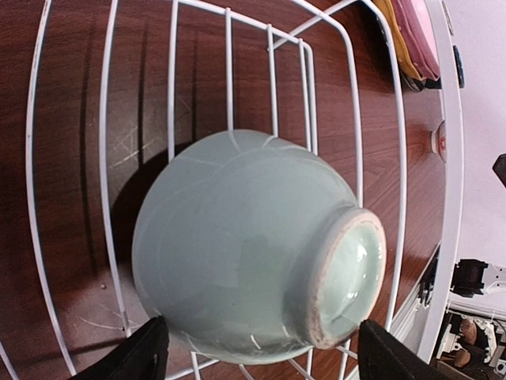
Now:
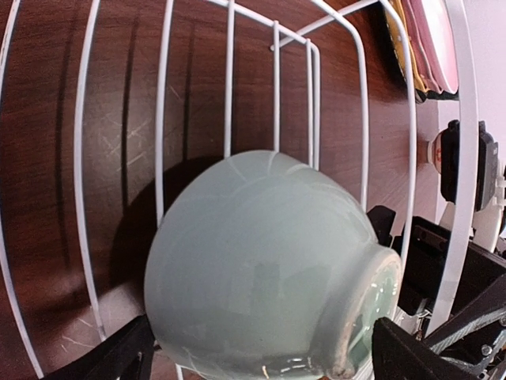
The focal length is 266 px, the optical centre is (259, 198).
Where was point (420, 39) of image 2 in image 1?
[410, 29]
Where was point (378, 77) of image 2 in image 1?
[372, 69]
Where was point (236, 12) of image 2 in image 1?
[232, 18]
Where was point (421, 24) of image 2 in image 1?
[409, 16]
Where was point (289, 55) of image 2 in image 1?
[284, 54]
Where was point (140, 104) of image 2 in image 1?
[152, 101]
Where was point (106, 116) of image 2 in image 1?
[124, 112]
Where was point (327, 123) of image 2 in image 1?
[324, 114]
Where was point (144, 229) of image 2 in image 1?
hidden
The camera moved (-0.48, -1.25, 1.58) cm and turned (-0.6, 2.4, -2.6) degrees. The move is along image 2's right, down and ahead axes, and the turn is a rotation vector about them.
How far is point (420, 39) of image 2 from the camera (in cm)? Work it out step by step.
Same point in image 1: (410, 29)
Lens distortion: too large to triangulate
Depth by eye ≈ 22.3 cm
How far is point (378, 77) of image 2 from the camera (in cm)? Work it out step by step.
Same point in image 1: (372, 69)
Lens distortion: too large to triangulate
Depth by eye ≈ 27.4 cm
